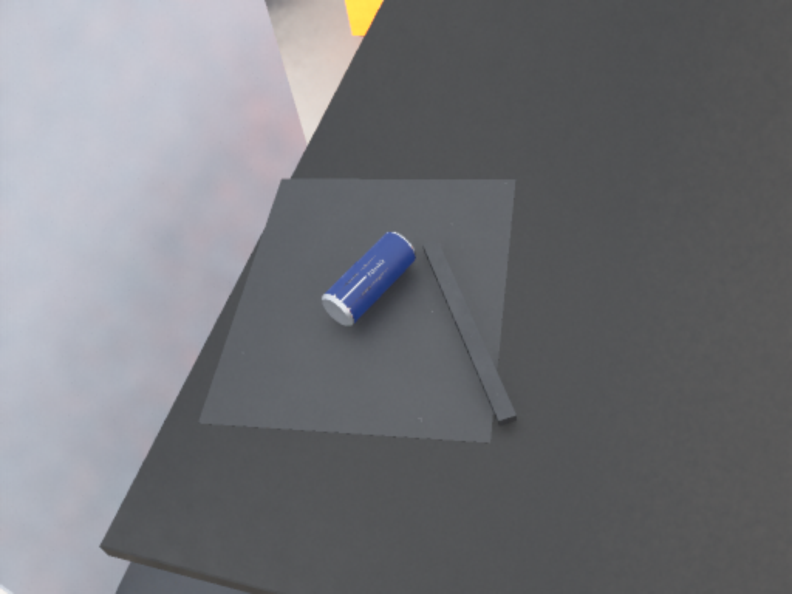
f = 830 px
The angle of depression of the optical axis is 50°.
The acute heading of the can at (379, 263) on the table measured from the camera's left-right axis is 51°.
